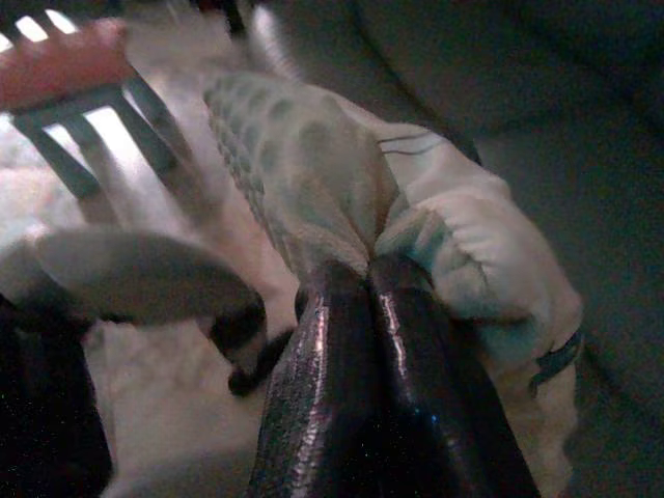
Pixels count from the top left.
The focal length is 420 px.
How far apart are the spot at (408,371) and the pillow located at (342,176) in real space, point to point? Give it in inches. Reply in plain English.

They're about 2.6 inches apart.

Quick one: the spot at (419,313) or the pillow located at (342,176), which is farther out from the camera? Reply in plain English.

The pillow located at (342,176) lies farther out.

So how far away from us is the spot at (339,313) in this picture? Give it in inches. Reply in plain English.

Estimated at 2.7 inches.

How far is the spot at (43,132) from me, looking through this camera? Give it in inches. Reply in plain English.

Depth: 45.3 inches.

Roughly how much farther back than the spot at (408,371) is the spot at (444,305)? Give it in inches. Reply in plain English.

About 0.8 inches.

Now find how far the spot at (444,305) is from the spot at (116,386). Give it in inches. Reply in plain English.

Around 44.6 inches, point to point.

Camera-to-spot at (116,386) range? Give it in inches. Reply in plain English.

Maybe 40.1 inches.

Checking: how far is the spot at (127,126) from my camera right now? Give it in inches. Reply in plain English.

46.1 inches.

